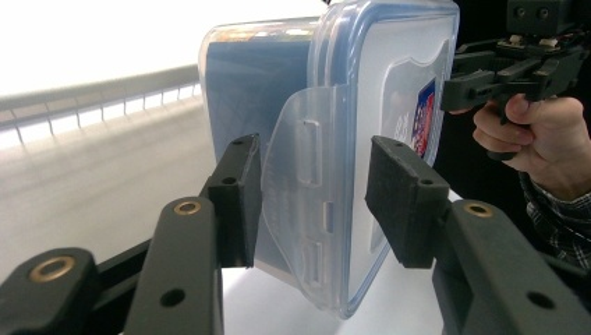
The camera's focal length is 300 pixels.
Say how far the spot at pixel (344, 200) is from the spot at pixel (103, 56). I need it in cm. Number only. 45.1
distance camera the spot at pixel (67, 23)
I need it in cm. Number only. 43.2
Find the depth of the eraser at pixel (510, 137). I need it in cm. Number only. No eraser in this image.
